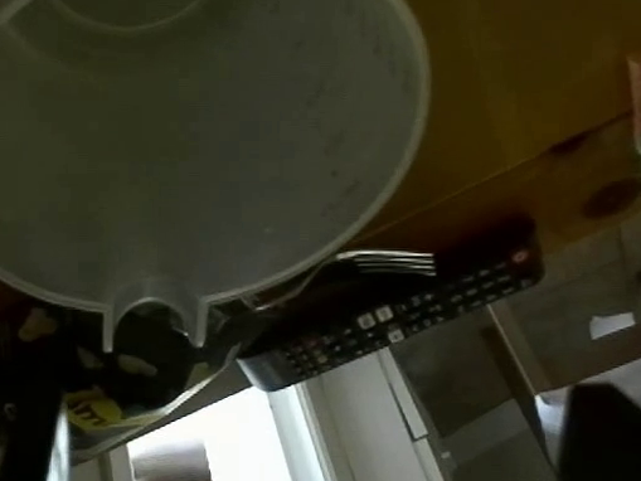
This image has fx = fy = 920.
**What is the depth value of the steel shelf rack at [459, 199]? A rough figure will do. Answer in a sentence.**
I can't spot any steel shelf rack.

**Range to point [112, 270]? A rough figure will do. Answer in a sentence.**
Relative to the camera, point [112, 270] sits at a depth of 30 centimetres.

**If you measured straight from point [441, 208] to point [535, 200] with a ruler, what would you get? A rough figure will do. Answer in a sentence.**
Measured in 3D, the distance from point [441, 208] to point [535, 200] is 5 centimetres.

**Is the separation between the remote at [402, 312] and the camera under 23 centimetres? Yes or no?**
no

